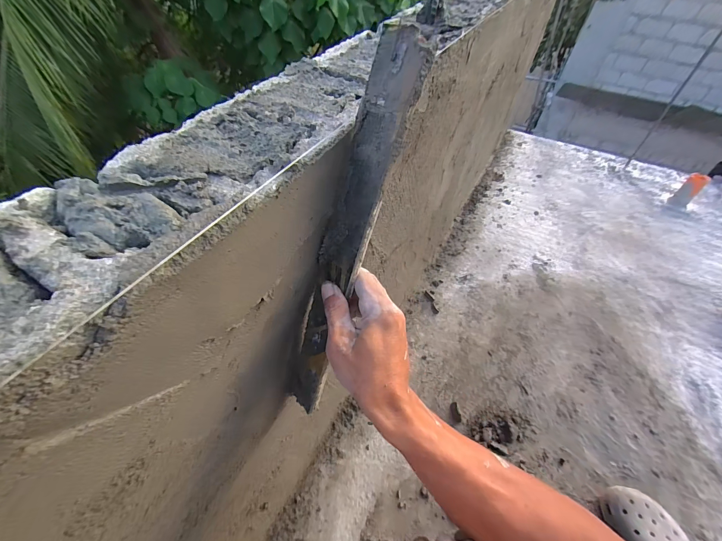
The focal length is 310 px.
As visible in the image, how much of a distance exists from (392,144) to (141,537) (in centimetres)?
36.3

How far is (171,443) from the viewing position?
0.228m

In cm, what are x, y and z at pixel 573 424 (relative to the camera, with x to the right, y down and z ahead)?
(48.1, 34.8, 70.9)

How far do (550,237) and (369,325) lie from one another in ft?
3.440

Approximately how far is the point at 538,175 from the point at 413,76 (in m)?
1.303

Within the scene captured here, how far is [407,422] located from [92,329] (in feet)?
0.742

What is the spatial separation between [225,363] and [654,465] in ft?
2.942

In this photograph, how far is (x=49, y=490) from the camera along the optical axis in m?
0.156

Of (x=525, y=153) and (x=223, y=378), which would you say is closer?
(x=223, y=378)

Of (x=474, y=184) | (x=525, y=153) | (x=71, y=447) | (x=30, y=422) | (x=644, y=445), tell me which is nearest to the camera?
(x=30, y=422)

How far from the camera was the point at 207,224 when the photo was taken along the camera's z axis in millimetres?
176

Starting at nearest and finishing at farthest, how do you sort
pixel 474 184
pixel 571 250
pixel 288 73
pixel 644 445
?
pixel 288 73
pixel 644 445
pixel 571 250
pixel 474 184

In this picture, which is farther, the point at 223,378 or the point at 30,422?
the point at 223,378

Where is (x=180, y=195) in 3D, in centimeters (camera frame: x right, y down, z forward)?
(-11.6, -4.8, 20.2)

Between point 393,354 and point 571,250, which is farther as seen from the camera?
point 571,250

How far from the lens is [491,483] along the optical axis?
263mm

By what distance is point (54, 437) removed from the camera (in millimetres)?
148

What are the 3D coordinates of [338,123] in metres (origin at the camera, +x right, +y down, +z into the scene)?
(-0.020, -0.127, 0.270)

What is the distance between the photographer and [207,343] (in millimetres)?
217

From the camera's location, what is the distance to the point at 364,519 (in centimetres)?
59.5

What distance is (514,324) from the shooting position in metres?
0.866

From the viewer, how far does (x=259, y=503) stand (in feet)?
1.555

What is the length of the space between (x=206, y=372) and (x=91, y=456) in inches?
2.88
